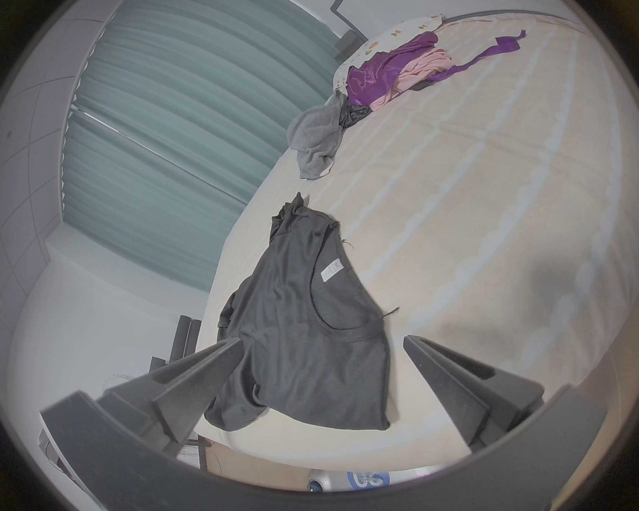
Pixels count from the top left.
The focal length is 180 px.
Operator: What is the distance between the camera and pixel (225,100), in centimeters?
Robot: Roughly 99.9 centimeters from the viewpoint.
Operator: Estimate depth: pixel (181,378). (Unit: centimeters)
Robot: Looks like 4.5 centimeters.
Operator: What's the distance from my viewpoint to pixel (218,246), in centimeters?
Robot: Estimated at 189.4 centimeters.
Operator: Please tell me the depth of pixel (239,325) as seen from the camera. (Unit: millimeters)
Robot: 401 millimeters from the camera.
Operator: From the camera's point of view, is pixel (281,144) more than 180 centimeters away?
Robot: no
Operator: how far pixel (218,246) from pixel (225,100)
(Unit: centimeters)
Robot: They're about 149.6 centimeters apart.
